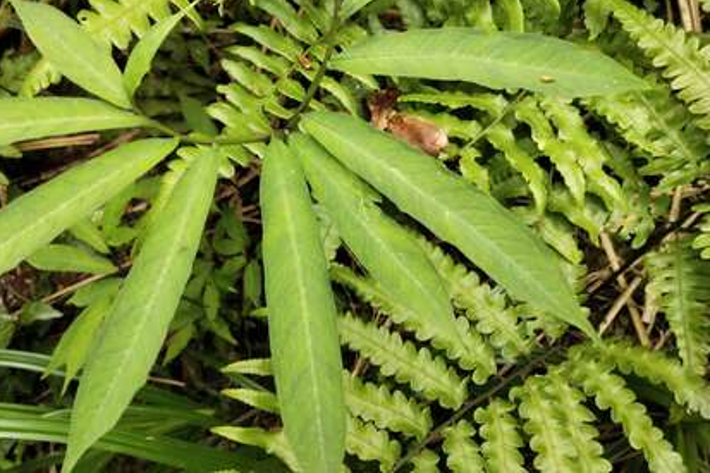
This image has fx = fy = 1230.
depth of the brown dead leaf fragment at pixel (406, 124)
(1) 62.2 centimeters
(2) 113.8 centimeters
1
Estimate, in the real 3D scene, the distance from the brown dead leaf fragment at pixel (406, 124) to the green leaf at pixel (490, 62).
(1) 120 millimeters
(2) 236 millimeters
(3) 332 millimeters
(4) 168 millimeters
4
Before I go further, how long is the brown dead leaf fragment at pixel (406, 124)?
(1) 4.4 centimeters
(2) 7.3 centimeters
1
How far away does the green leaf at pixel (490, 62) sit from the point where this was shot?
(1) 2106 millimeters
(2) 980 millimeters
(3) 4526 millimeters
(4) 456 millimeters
4
